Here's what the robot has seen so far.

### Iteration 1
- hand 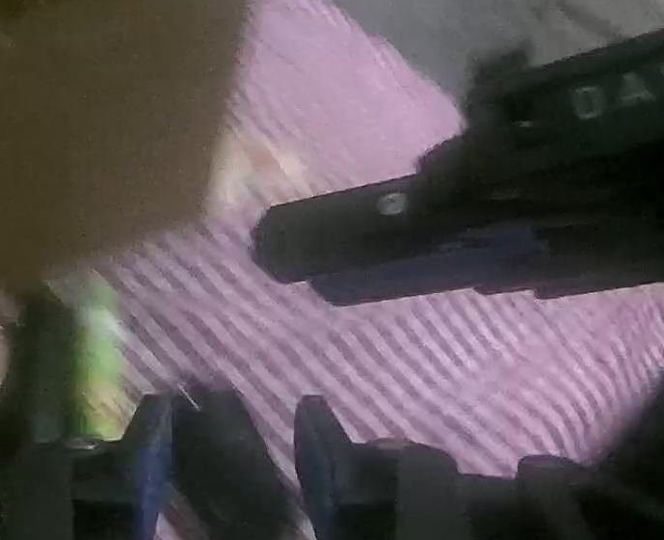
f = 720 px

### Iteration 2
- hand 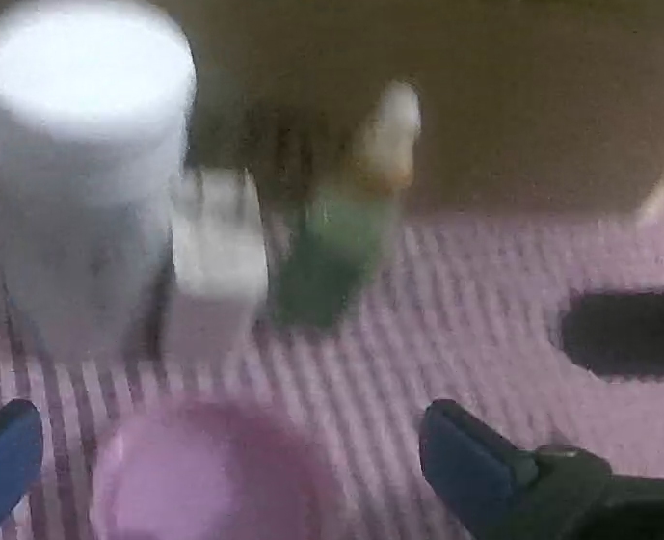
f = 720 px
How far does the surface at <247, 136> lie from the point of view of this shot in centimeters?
approx. 23.7 cm
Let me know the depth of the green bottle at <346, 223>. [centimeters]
approx. 23.2 cm
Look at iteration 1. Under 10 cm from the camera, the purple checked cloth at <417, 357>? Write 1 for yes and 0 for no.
0
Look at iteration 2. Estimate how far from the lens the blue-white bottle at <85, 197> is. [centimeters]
approx. 15.9 cm
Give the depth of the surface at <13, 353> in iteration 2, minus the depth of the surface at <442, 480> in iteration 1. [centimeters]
12.5 cm
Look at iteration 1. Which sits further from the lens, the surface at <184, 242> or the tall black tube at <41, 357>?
the surface at <184, 242>
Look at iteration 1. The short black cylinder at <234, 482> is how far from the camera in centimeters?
approx. 24.0 cm
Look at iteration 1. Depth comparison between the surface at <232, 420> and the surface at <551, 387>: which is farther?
the surface at <551, 387>
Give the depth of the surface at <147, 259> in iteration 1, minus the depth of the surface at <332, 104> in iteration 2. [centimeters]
6.6 cm
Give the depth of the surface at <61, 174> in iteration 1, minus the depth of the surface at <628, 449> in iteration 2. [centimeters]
-3.8 cm
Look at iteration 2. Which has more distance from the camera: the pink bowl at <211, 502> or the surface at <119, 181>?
the pink bowl at <211, 502>
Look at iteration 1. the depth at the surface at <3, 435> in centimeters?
approx. 20.9 cm
